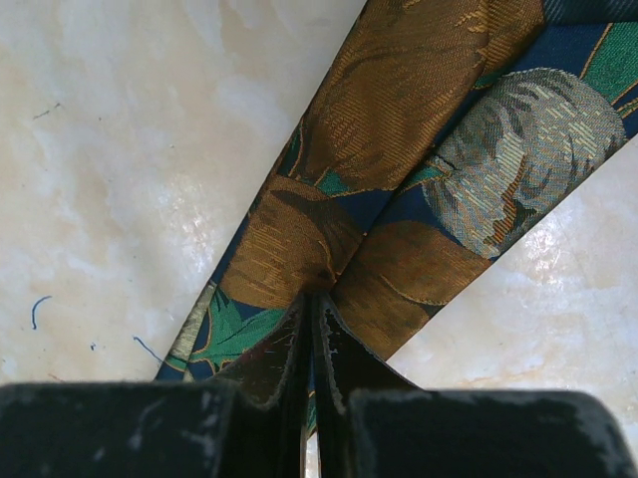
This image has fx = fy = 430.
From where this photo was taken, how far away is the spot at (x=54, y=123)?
147 millimeters.
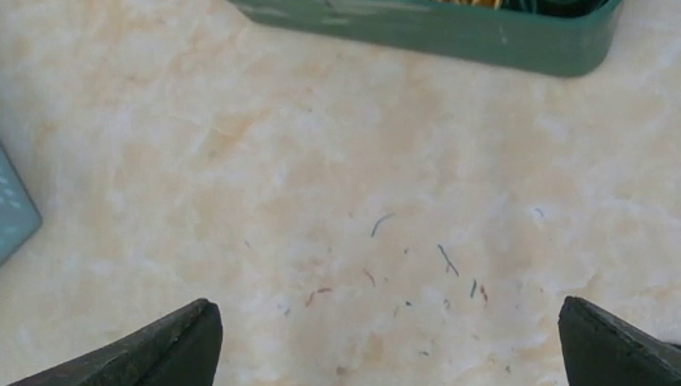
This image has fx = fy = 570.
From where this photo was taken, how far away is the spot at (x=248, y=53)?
479 millimeters.
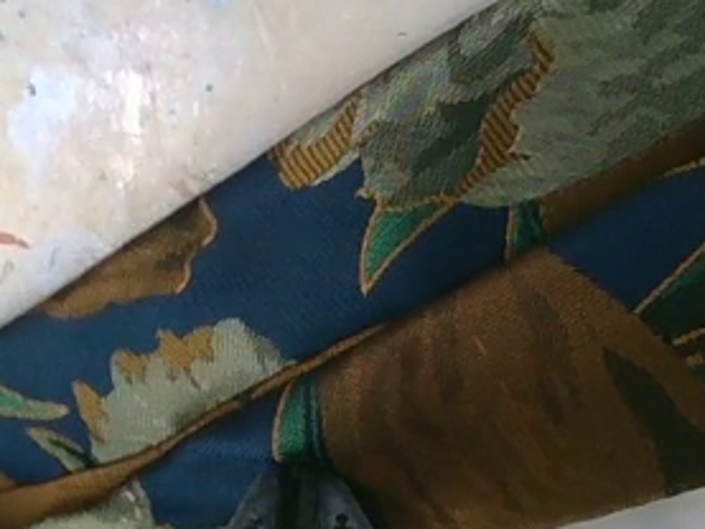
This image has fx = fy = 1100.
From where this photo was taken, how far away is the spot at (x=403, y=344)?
135 millimeters.
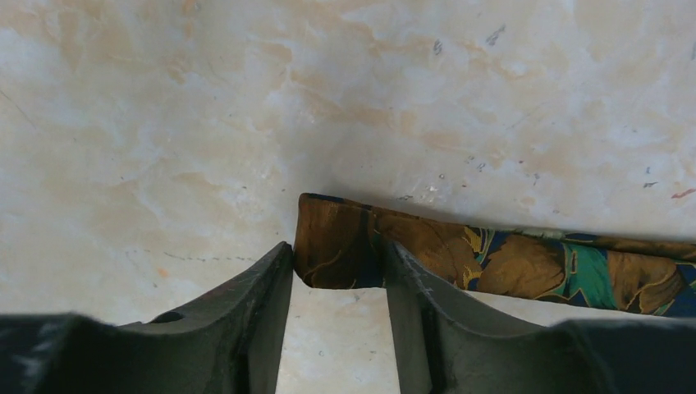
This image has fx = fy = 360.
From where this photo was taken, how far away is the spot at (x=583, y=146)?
167 millimeters.
